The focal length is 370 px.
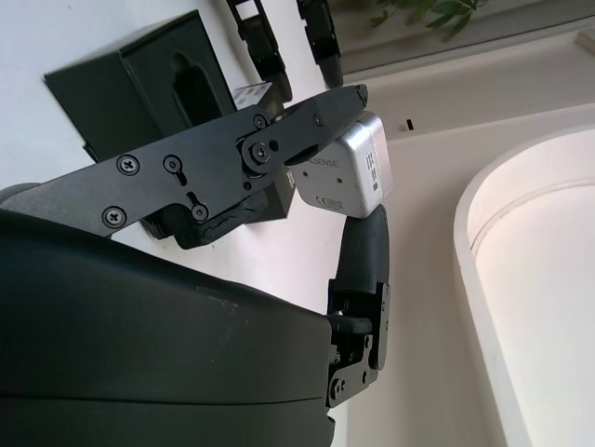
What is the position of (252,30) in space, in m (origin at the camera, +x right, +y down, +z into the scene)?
(-0.046, -0.168, 0.315)

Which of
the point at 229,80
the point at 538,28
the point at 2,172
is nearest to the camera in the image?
the point at 2,172

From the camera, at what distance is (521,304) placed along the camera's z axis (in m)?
0.72

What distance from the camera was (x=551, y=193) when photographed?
0.89m

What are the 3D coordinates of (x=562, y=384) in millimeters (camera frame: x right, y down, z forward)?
(430, 266, 603)

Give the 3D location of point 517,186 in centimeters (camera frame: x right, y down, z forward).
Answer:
(52.0, -9.2, 88.8)

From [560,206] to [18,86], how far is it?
1.01 m

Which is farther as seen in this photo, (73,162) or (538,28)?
(538,28)

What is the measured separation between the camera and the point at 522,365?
64.5 centimetres

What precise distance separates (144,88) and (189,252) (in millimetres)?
114

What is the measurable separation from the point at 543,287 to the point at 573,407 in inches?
9.25

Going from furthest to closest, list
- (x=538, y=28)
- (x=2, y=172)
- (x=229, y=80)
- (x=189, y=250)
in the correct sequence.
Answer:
(x=538, y=28) → (x=229, y=80) → (x=189, y=250) → (x=2, y=172)

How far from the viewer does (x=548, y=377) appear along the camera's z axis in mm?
617

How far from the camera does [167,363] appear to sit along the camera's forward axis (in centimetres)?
5.9

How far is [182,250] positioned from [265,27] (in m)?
0.21

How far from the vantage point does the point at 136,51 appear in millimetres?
153

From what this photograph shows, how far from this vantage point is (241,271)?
1.029 feet

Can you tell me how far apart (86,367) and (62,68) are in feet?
0.49

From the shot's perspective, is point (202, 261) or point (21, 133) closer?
point (21, 133)

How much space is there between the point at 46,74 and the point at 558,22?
1.95 meters

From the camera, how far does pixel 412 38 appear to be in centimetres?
169.7

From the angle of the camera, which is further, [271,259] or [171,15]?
[271,259]

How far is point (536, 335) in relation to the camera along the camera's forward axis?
67.2 centimetres
